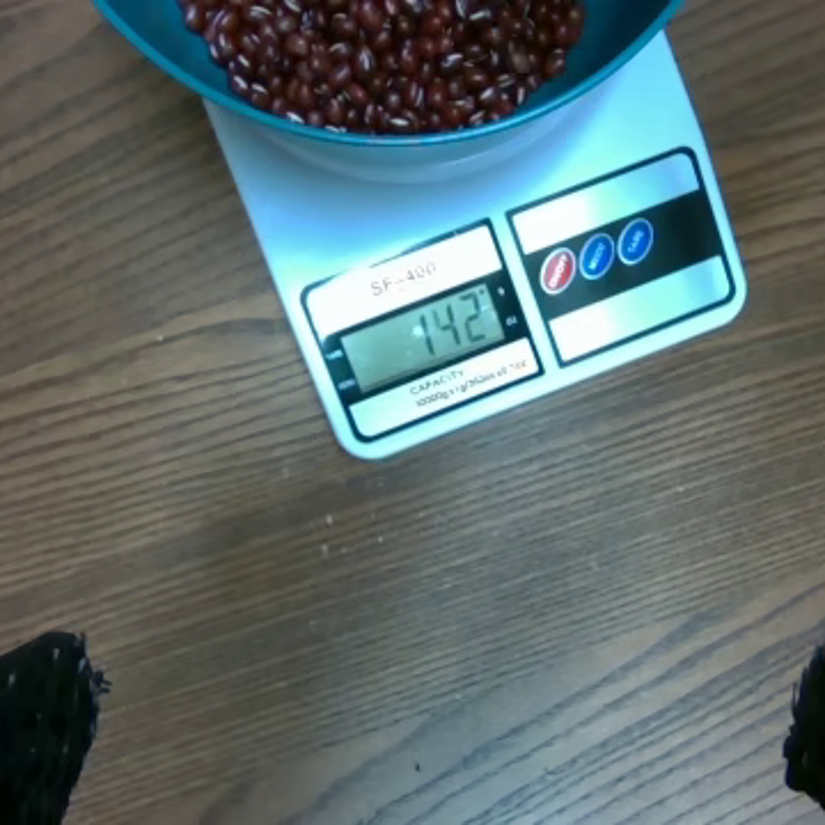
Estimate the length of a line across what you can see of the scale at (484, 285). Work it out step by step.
Actual size: about 15.1 cm
Opposite edges: (278, 288), (697, 126)
Apparent size = sqrt((697 - 278)^2 + (288 - 126)^2) = 449 px
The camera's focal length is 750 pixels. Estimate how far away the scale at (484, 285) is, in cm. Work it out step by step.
Depth = focal length * actual size / apparent size = 750 * 15.1 / 449 = 25.2 cm
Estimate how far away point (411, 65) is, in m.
0.20
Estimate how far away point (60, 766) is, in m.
0.09
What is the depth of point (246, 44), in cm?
20.7
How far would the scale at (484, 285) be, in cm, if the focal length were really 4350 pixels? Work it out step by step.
Depth = focal length * actual size / apparent size = 4350 * 15.1 / 449 = 146.3 cm
